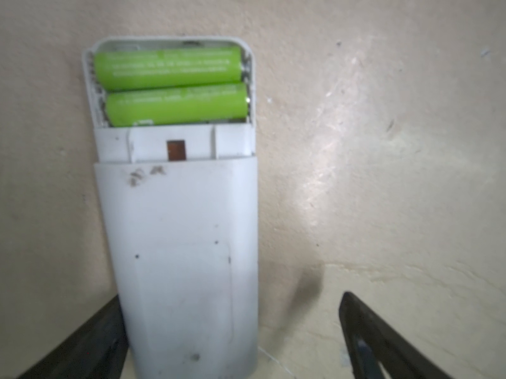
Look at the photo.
(1) Is the crosswise green battery seen at 143,69 found on the right side of the jaws from the camera's view? Yes or no?
Solution: No.
(2) Tell me whether the hand should shift up or down, as the wrist camera sees it, to point at the crosswise green battery seen at 143,69.
Solution: up
(3) Given the gripper's current pointing direction, how far ahead of the fingertips is the crosswise green battery seen at 143,69? I need it in metres. Leave out the unit.
Solution: 0.010
